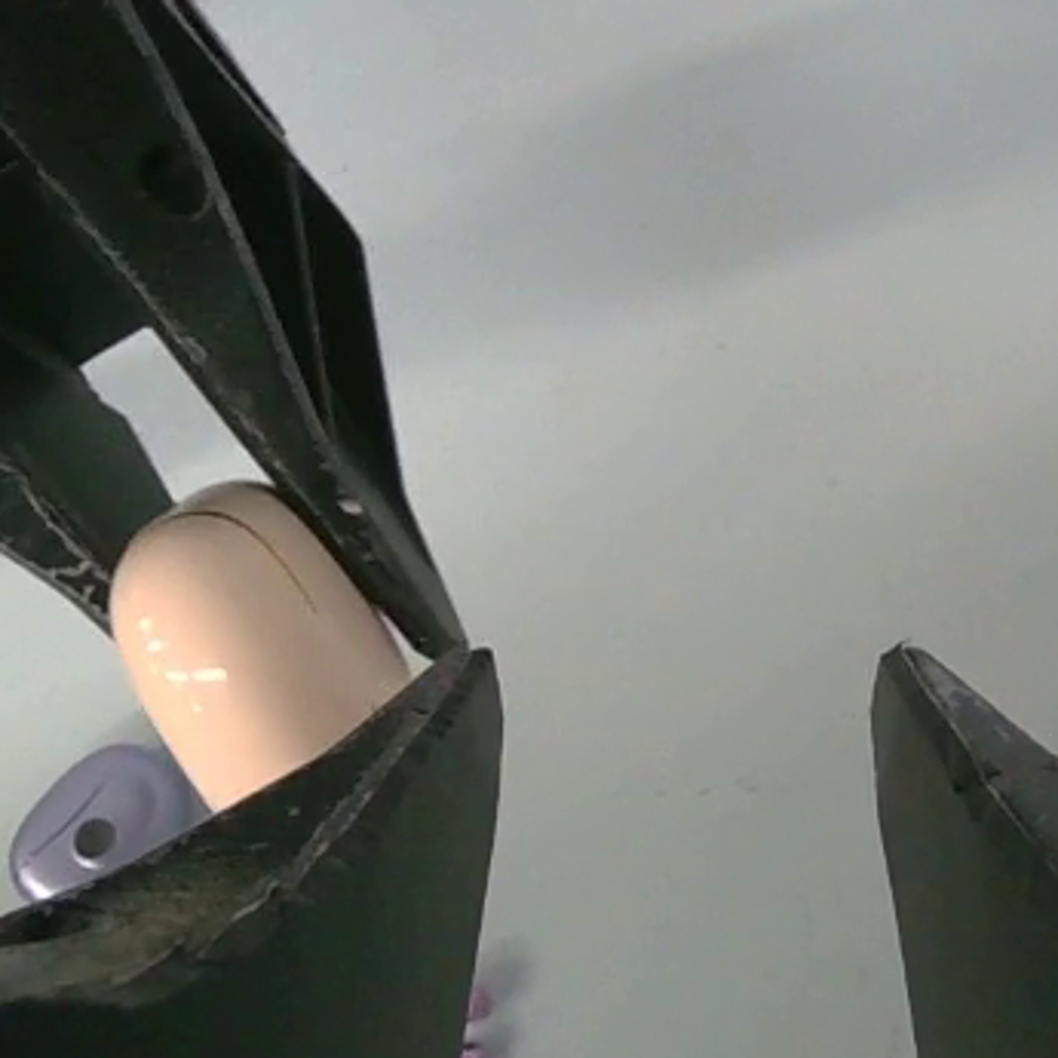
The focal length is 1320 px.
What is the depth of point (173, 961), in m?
0.063
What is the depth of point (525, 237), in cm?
57.0
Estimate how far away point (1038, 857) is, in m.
0.086
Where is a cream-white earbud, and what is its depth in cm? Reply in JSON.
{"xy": [262, 651], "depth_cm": 16.1}
